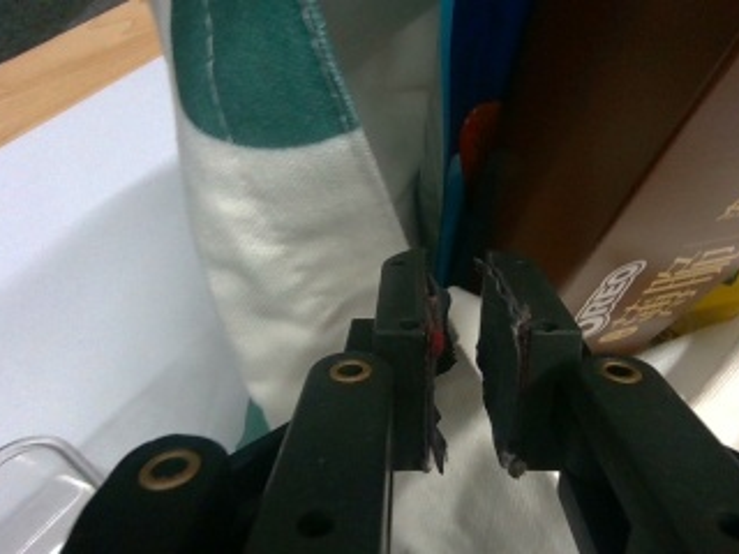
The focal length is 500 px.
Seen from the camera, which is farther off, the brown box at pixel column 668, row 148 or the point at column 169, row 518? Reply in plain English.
The brown box at pixel column 668, row 148 is farther.
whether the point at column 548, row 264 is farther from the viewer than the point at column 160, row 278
no
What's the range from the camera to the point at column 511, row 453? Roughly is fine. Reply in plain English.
The camera is 8 cm from the point at column 511, row 453.
